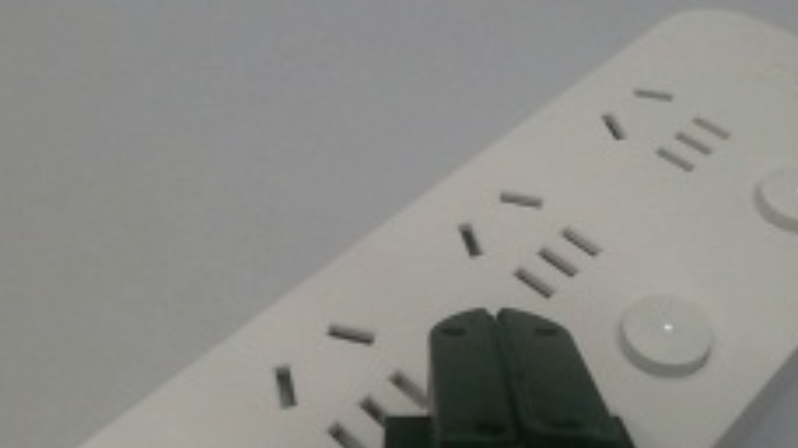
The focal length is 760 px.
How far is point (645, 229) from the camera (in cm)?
13.7
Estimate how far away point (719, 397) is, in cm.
11.7
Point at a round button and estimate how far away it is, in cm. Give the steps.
Location: (663, 323)
Edge pixels: (621, 337), (712, 337)
Apparent size = 712 - 621 = 91 px
Real size ≈ 1.4 cm
Depth = focal length · real size / apparent size = 760 · 1.4 / 91 = 11.7 cm
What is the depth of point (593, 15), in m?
0.232
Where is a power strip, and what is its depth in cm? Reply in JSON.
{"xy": [680, 215], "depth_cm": 13.9}
